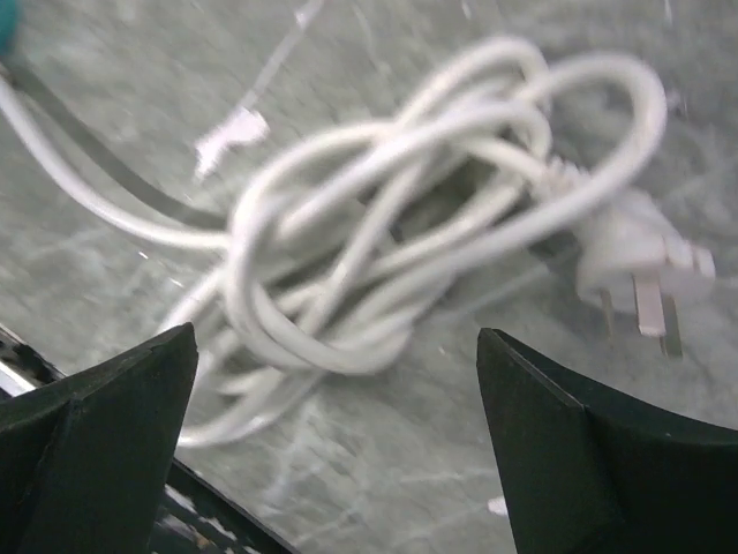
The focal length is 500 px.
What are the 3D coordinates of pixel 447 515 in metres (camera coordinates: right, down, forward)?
(0.032, 0.096, 0.203)

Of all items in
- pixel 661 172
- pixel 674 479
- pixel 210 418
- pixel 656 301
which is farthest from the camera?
pixel 210 418

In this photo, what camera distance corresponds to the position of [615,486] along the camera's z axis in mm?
73

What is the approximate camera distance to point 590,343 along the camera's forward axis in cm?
18.5

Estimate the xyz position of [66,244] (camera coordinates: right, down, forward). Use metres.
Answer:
(-0.120, -0.013, 0.194)

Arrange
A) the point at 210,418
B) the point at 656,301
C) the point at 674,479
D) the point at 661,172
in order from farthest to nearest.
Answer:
the point at 210,418
the point at 661,172
the point at 656,301
the point at 674,479

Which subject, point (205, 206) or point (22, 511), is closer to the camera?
point (22, 511)

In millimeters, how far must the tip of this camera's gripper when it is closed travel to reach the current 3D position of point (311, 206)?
39

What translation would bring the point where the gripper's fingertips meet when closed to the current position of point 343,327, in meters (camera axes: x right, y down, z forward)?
(0.001, -0.001, 0.022)

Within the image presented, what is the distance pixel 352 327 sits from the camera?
17.0 cm

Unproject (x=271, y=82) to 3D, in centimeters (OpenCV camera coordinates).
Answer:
(-3.5, -6.9, 17.6)

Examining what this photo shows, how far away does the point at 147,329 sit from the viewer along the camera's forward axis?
0.20 m

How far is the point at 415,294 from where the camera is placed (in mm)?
171

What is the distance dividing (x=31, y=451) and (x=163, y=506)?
16.4cm

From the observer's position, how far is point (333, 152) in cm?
15.9

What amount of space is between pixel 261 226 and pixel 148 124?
7.7 centimetres

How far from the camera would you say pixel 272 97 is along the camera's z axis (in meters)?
0.18

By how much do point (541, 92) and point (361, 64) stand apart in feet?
0.20

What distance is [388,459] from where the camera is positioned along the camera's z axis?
0.658ft

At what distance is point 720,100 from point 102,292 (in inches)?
9.21

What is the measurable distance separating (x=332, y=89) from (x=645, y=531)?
155 millimetres

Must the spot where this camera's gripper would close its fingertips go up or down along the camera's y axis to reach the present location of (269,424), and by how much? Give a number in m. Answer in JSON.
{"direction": "down", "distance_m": 0.042}

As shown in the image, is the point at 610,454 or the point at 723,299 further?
the point at 723,299

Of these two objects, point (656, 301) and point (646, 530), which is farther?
point (656, 301)

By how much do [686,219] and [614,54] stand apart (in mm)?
61

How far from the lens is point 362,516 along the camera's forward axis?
20.6 cm

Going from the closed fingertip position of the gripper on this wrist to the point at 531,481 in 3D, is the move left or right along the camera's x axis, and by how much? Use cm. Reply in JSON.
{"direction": "right", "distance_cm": 4.4}
